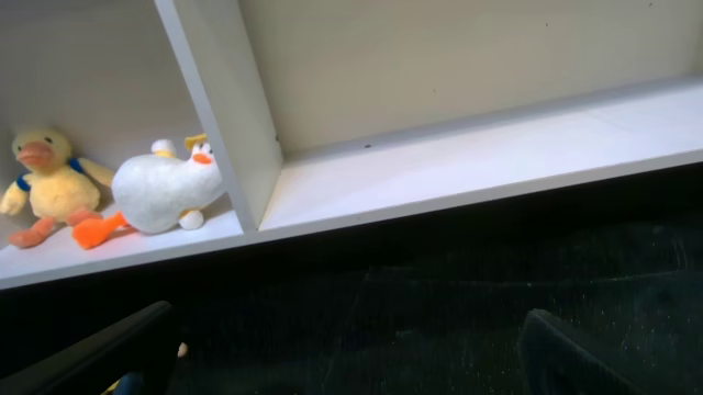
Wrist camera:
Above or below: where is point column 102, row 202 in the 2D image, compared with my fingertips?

Above.

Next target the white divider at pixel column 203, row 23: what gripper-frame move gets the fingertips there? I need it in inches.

Left 4.8 inches, up 2.5 inches, forward 9.6 inches.

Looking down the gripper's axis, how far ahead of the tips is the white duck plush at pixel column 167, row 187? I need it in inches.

About 8.8 inches.

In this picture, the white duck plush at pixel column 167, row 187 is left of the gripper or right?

Left.

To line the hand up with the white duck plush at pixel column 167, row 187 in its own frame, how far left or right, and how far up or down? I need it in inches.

Left 6.8 inches, down 2.9 inches.

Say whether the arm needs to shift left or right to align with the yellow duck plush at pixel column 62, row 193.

Left.

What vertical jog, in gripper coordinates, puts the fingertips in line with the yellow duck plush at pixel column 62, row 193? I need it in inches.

Down 4.3 inches.

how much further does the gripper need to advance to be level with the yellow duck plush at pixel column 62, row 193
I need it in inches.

About 11.0 inches.

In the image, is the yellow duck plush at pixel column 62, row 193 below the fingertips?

No.

